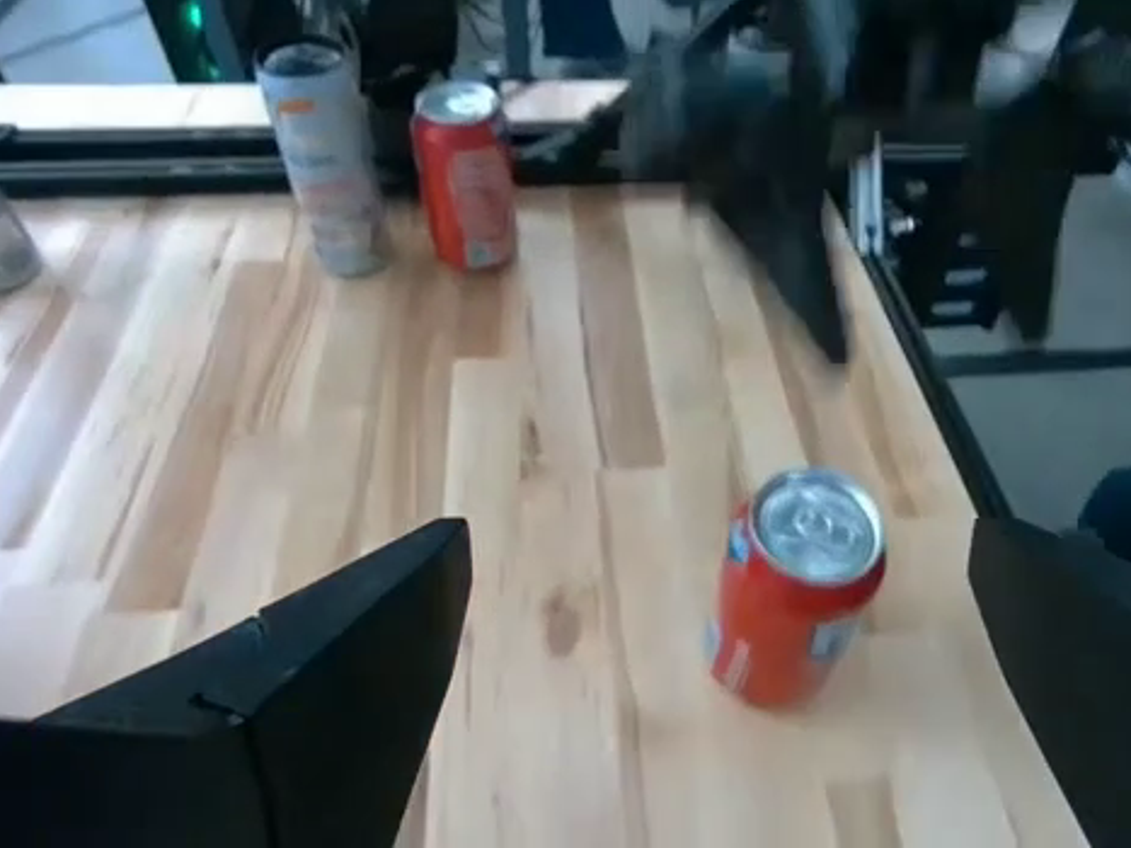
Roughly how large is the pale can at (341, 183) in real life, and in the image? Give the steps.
Real size ≈ 15.6 cm
Edges: (297, 40), (368, 271)
Size in pixels = √((368 − 297)² + (271 − 40)²) = 242 px
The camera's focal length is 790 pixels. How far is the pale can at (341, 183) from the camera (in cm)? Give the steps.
Depth = focal length × real size ÷ size in pixels = 790 × 15.6 ÷ 242 = 50.9 cm
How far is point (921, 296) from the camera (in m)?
0.808
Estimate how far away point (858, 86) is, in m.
0.246
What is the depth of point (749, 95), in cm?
22.0
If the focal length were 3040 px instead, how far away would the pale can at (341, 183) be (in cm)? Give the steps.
Depth = focal length × real size ÷ size in pixels = 3040 × 15.6 ÷ 242 = 196.0 cm
